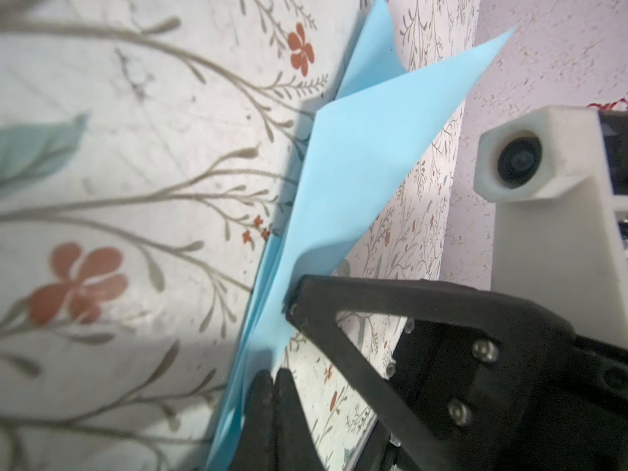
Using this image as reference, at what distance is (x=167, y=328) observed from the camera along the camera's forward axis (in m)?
0.060

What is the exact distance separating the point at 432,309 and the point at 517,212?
6.7 centimetres

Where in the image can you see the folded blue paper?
[359,163]

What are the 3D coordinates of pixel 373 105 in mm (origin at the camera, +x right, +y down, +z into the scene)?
(24, -52, 117)

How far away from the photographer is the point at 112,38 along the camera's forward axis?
42 millimetres

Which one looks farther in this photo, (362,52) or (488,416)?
(362,52)

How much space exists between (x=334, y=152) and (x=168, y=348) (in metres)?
0.086

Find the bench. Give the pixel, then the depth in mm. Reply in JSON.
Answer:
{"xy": [102, 183], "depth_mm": 43}

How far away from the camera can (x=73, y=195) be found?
0.040m

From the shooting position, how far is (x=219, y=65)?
6.1 cm

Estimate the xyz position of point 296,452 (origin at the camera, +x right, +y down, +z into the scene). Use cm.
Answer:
(-0.4, 4.7, 6.1)

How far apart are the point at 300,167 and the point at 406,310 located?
0.061 meters

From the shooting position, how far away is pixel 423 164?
26.8 centimetres

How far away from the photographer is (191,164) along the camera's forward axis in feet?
0.193

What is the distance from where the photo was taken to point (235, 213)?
73mm

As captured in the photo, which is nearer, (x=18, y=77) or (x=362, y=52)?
(x=18, y=77)

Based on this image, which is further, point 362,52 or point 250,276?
point 362,52

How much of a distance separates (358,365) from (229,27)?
0.104 m

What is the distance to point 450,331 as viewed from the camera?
0.111m
